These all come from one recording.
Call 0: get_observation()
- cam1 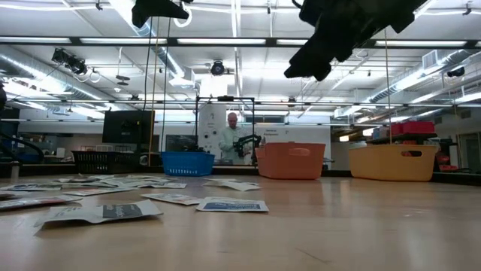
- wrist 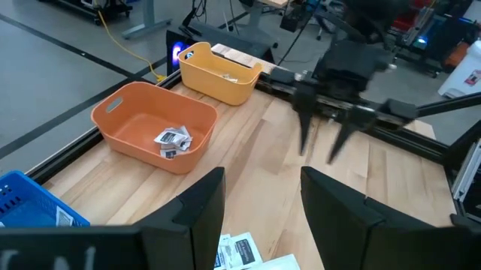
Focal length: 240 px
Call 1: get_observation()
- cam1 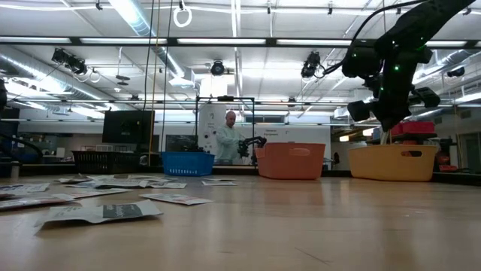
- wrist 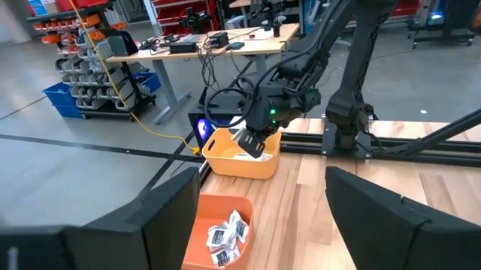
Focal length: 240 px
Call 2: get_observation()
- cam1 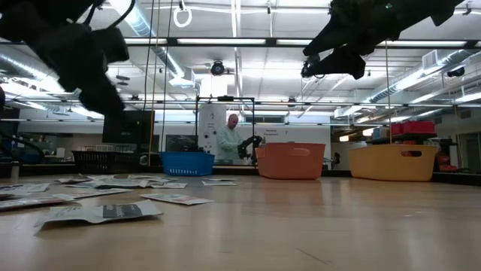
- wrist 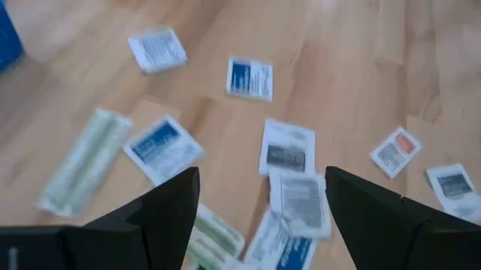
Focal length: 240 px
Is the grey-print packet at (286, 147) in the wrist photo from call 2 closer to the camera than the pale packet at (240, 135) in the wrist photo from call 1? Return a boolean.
true
